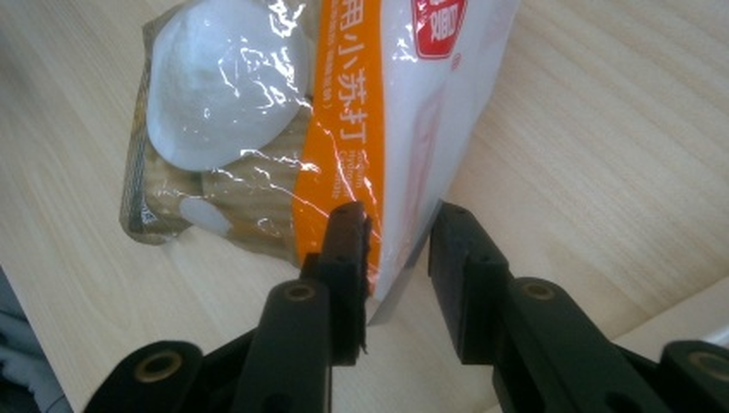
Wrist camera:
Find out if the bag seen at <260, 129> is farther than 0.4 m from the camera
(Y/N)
N
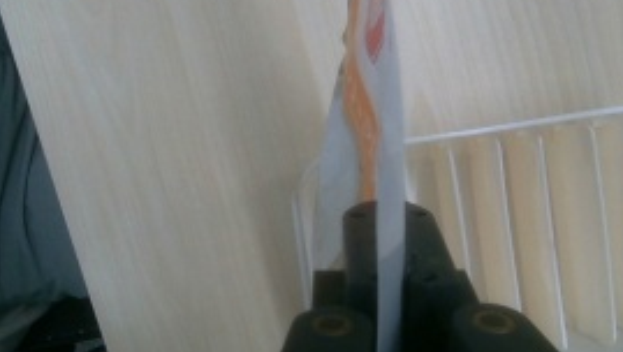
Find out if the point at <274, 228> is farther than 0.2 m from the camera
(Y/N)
Y
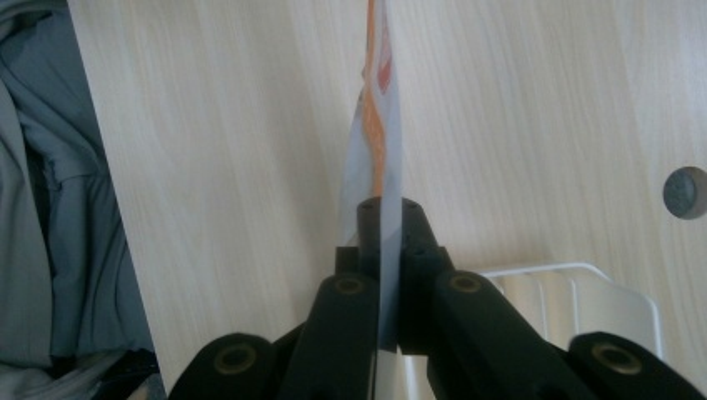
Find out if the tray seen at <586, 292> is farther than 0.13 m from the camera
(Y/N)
Y
